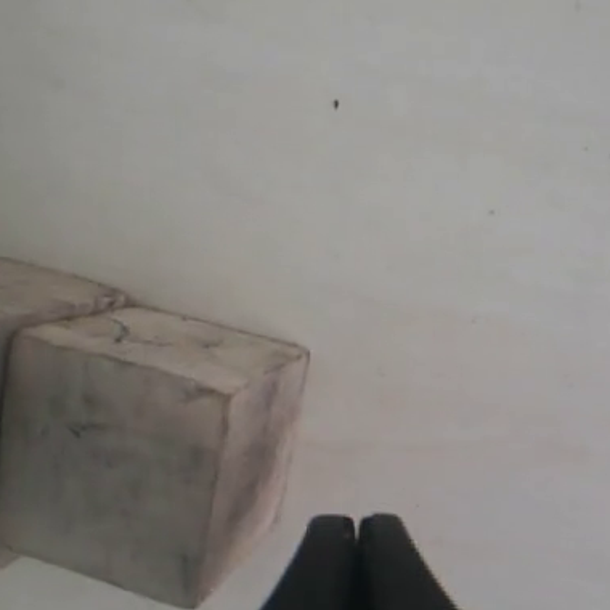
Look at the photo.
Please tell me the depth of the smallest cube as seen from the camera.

approximately 4.9 inches

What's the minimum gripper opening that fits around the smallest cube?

approximately 2.1 inches

